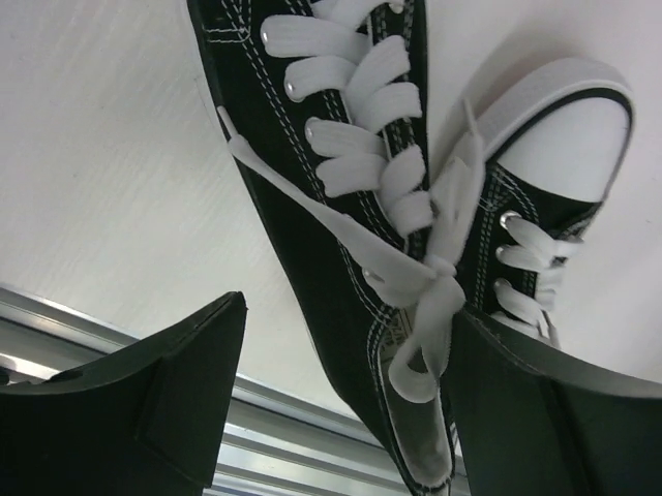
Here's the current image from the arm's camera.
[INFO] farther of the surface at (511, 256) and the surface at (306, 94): The surface at (511, 256).
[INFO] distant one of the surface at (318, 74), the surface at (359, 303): The surface at (359, 303).
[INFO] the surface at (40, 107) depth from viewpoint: 15.8 cm.
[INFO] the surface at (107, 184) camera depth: 17.8 cm.
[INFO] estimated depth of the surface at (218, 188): 19.0 cm.
